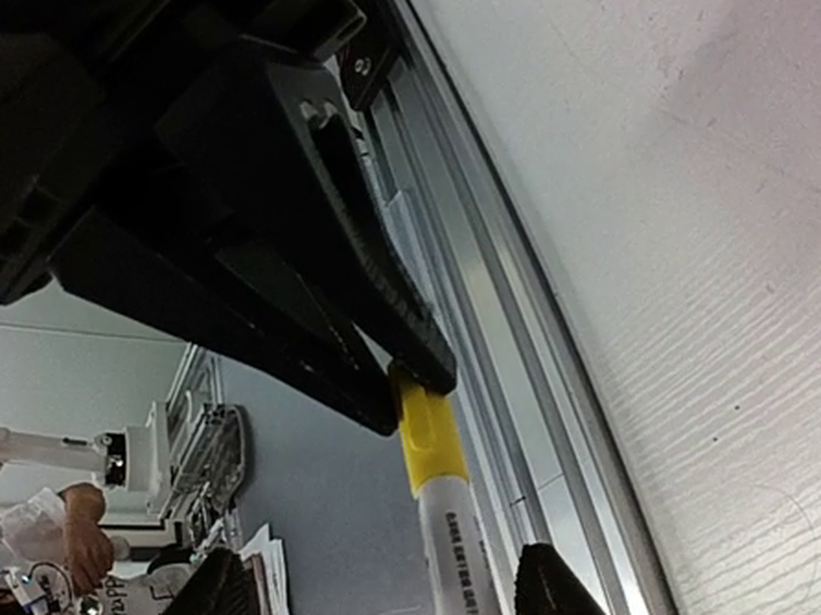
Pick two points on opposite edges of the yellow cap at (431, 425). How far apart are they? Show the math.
True span ≈ 1.1 cm
Opposite edges: (400, 433), (455, 420)
Apparent span = sqrt((455 - 400)^2 + (433 - 420)^2) = 57 px
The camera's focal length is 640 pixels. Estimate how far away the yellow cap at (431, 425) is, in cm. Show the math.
Distance = focal length * true span / apparent span = 640 * 1.1 / 57 = 12.4 cm
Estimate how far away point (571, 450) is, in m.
0.258
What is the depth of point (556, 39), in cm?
30.5
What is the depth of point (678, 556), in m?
0.207
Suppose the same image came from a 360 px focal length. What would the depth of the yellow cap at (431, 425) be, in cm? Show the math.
Distance = focal length * true span / apparent span = 360 * 1.1 / 57 = 6.9 cm
